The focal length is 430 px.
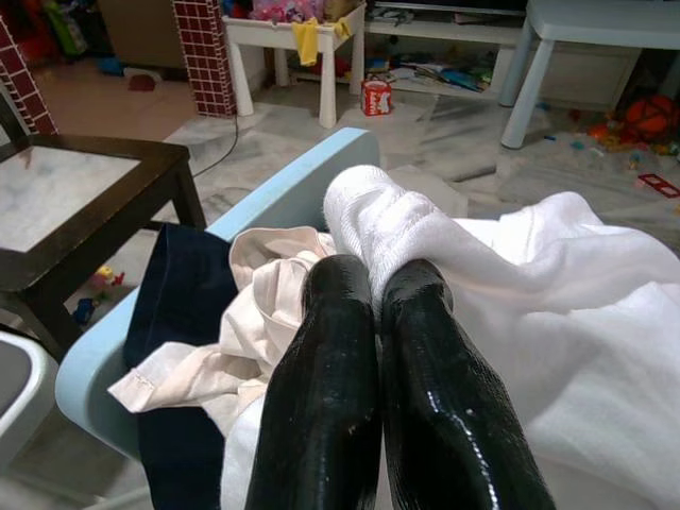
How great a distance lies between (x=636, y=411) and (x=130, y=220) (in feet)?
2.547

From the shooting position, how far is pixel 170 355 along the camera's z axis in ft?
0.768

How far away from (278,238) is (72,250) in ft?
1.629

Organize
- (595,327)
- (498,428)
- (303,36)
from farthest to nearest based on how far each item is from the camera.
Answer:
(303,36) > (595,327) > (498,428)

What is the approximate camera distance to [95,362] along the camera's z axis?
0.816 feet

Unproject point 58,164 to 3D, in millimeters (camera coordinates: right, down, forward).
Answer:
(-554, -179, 836)

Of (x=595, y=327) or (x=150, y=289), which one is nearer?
(x=595, y=327)

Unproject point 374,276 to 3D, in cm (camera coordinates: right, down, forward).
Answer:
(0.6, 0.4, 8.5)

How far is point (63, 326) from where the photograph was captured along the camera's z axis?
645mm

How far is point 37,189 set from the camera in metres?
0.774

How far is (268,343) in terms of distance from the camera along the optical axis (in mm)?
227

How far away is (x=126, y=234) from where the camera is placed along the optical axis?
741 millimetres

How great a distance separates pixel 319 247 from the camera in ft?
0.949

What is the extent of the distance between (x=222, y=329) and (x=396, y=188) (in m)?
0.166

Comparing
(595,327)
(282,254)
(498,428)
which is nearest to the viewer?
(498,428)

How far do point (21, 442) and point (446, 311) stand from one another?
58.3 centimetres

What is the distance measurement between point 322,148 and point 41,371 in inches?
16.15

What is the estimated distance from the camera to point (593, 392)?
0.392 feet

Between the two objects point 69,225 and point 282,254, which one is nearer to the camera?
point 282,254

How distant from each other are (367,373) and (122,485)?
964 mm

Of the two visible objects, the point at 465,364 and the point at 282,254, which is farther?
the point at 282,254

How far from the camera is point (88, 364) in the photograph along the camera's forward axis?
0.249 meters

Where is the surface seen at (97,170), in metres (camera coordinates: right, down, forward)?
(-0.467, -0.162, 0.813)
